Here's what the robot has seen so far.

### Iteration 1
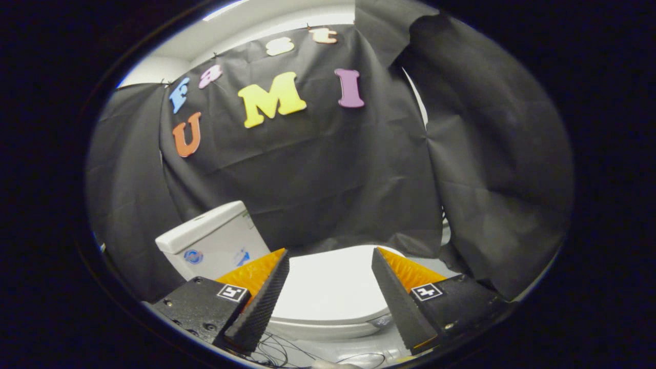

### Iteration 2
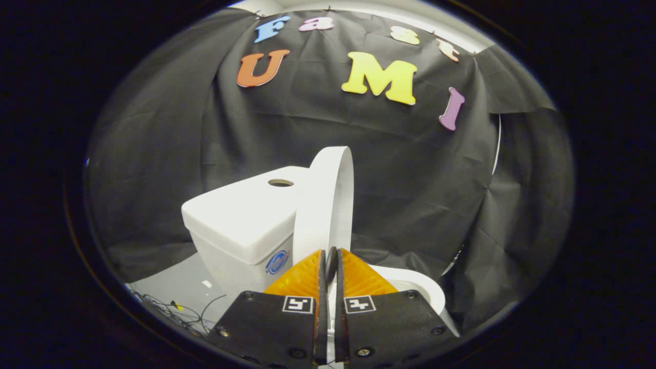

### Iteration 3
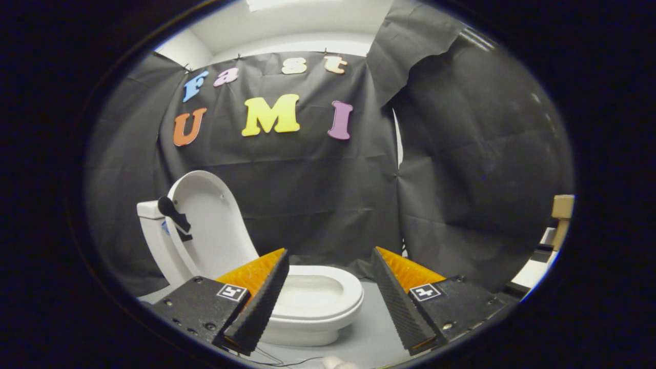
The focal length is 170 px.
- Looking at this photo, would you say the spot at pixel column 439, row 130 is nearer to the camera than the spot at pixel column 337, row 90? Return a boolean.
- true
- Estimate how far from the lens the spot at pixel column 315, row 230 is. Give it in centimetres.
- 106.4 cm
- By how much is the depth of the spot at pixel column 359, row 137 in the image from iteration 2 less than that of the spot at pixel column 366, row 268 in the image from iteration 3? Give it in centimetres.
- 20.1 cm
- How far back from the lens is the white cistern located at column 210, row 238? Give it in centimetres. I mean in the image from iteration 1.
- 31.9 cm
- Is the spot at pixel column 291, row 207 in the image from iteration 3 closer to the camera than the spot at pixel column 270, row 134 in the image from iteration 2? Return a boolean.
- false
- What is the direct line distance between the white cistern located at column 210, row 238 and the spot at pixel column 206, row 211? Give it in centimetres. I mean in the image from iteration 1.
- 88.1 cm
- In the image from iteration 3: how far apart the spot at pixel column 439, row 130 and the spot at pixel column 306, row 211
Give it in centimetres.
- 92.9 cm
